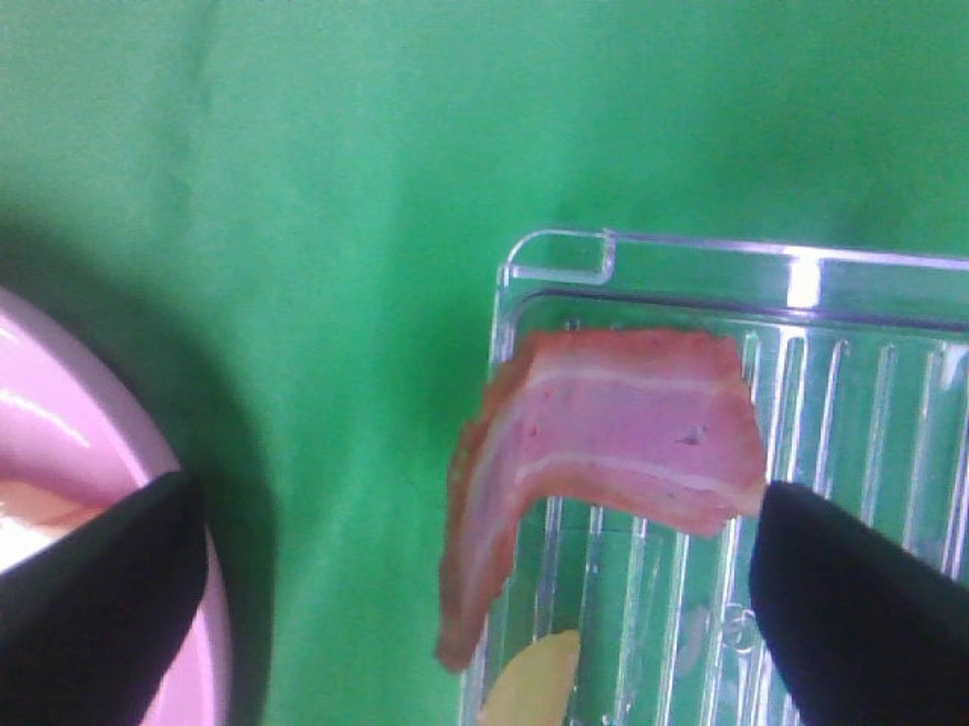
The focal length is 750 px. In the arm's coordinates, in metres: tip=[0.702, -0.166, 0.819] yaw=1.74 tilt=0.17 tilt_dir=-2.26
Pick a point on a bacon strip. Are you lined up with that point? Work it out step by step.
Bacon strip: pixel (607, 439)
Where the gripper would land: (494, 481)
Error right in the picture ≈ 0.025 m
Error up in the picture ≈ -0.010 m, ignoring height (the point only appears above the landing spot because of the viewpoint)
Picture right, in the arm's axes = (cos(yaw), sin(yaw)) = (cos(1.74), sin(1.74)) = (-0.168, 0.986)
Picture up, in the arm's axes = (-sin(yaw), cos(yaw)) = (-0.986, -0.168)
Move = error right × picture right + error up × picture up = 0.025 × (-0.168, 0.986) + (-0.010) × (-0.986, -0.168) = (0.006, 0.026) m
New position = tip + move = (0.702, -0.166) + (0.006, 0.026) = (0.708, -0.140) m
Distance to move = √(0.006² + 0.026²) = 0.027 m
Lined up (within 0.02 m)? 0.027 ≥ 0.02, so no
